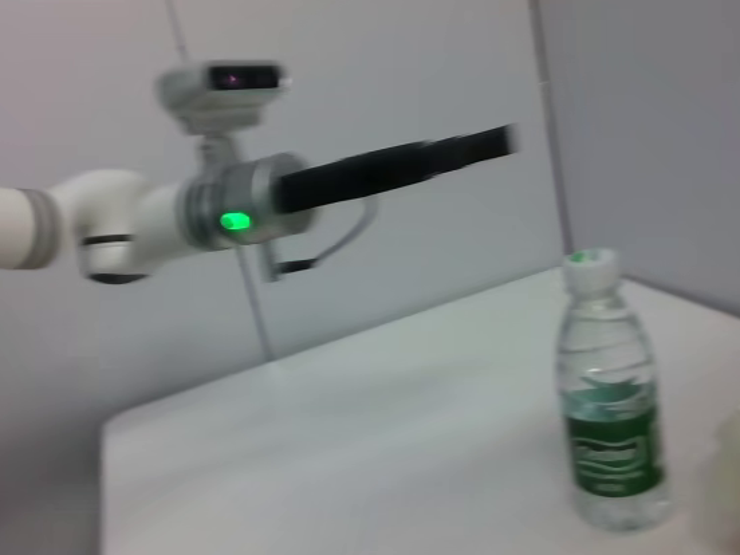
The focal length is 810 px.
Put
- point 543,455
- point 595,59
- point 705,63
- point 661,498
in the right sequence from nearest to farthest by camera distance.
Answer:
point 661,498, point 543,455, point 705,63, point 595,59

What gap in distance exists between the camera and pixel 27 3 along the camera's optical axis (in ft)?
2.583

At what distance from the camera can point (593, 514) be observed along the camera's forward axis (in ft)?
1.688

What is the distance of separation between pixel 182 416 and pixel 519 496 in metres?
0.407

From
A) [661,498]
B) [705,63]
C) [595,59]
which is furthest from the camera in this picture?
[595,59]

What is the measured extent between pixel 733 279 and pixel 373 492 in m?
0.414

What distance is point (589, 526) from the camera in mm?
522

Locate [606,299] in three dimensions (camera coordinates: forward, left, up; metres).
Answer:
(0.465, -0.136, -0.013)

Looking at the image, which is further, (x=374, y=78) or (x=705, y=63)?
(x=374, y=78)

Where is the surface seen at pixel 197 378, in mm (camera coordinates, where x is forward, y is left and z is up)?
(923, 195, -115)

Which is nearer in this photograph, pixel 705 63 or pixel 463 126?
pixel 705 63

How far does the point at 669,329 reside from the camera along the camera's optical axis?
0.775 metres

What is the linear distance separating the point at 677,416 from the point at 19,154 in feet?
2.144

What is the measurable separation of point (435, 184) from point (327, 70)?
18.1 cm

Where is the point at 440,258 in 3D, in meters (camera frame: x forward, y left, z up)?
(0.978, -0.085, 0.024)

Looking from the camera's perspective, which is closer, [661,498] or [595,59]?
[661,498]

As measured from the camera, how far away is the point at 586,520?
20.66 inches

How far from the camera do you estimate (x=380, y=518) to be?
58.3 cm

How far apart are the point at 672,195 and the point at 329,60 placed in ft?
1.267

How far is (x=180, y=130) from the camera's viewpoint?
0.855 meters

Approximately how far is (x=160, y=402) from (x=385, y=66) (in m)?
0.446

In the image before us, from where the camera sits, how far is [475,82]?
3.089 ft

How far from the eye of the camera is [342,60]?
890mm
